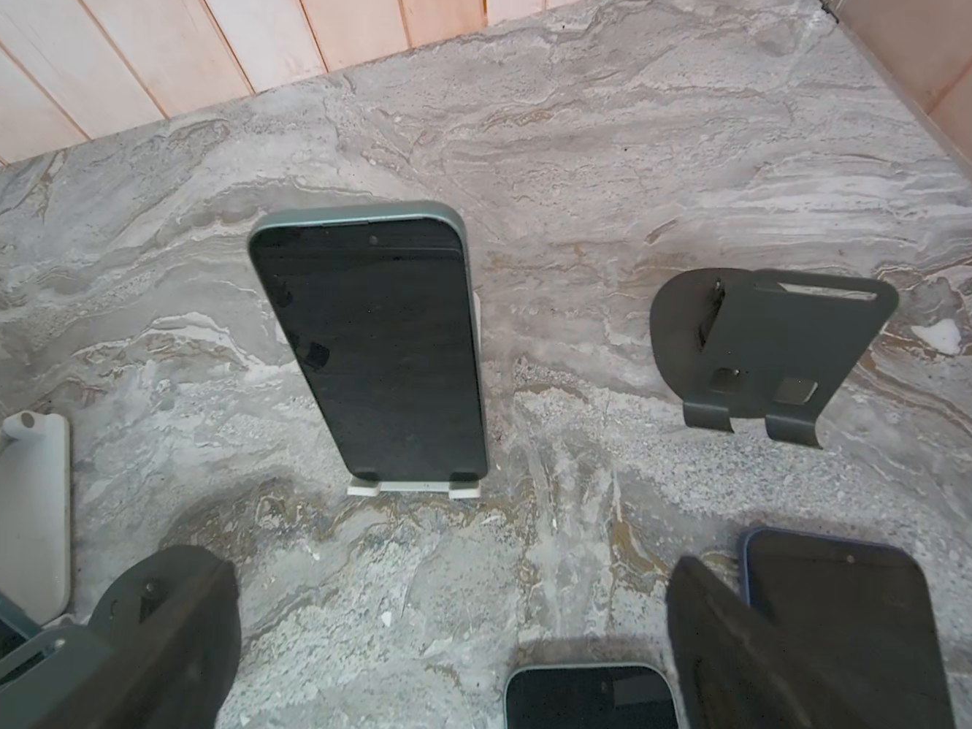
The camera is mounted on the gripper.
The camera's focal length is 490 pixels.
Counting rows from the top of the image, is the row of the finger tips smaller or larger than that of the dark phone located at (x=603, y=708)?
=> The row number is smaller for the finger tips.
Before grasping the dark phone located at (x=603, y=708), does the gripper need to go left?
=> no
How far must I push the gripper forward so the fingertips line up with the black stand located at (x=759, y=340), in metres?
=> Looking down the gripper's axis, the fingertips are behind the black stand located at (x=759, y=340) by 0.118 m.
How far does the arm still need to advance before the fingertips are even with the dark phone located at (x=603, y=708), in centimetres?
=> The gripper's remaining advance to be level with the dark phone located at (x=603, y=708) is 5.0 cm.
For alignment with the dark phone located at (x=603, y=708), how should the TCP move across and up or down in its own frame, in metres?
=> The sideways and vertical offset from the gripper's axis to the dark phone located at (x=603, y=708) is 0.067 m right and 0.147 m down.
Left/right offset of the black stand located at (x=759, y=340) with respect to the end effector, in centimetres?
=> The TCP must translate sideways to align with the black stand located at (x=759, y=340), by 13.5 cm right.
